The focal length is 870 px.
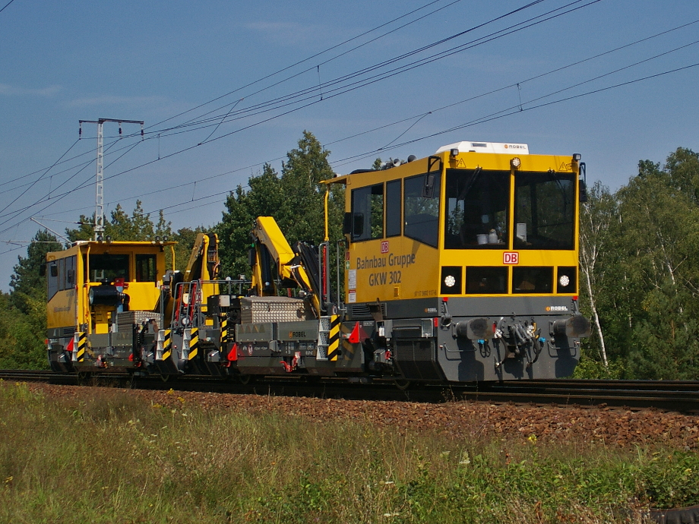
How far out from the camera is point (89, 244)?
72.9 feet

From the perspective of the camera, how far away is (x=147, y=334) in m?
21.1

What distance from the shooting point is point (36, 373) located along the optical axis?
27.3m

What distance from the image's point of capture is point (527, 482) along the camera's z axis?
21.2 ft

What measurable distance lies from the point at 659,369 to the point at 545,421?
94.5 feet

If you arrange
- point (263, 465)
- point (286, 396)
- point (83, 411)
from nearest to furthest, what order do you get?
point (263, 465) → point (83, 411) → point (286, 396)

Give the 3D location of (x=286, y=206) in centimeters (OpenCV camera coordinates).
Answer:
(-319, -280, 4421)

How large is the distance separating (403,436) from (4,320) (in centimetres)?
4355

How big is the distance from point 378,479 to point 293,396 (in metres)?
8.27

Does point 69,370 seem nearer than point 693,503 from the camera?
No

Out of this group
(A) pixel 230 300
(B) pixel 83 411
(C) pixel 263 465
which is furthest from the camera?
(A) pixel 230 300

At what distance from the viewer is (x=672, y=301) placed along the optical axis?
39.7 m

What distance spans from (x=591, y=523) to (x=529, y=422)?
4.54 meters

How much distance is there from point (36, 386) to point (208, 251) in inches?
192

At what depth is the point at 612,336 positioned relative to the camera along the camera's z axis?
46600 millimetres

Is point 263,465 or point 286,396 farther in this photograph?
point 286,396

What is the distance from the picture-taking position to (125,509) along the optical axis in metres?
6.69

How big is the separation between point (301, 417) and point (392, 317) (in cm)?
330

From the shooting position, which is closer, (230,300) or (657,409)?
(657,409)

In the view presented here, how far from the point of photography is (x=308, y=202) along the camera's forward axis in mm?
52200

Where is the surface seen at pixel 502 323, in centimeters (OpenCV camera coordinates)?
(229, 92, 1301)

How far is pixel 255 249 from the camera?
19.5m

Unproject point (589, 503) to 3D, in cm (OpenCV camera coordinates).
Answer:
(165, 166, 602)
